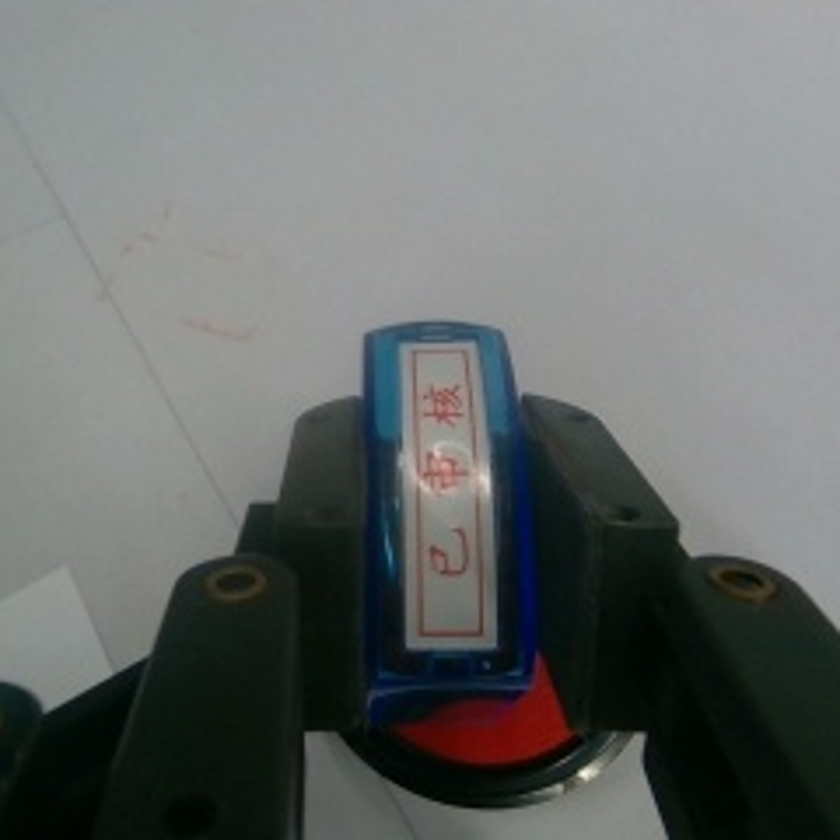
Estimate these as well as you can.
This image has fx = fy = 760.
In real life, the red-lettered white label is about 3.7 cm long.
The estimated depth of the red-lettered white label from the camera is 9.2 cm.
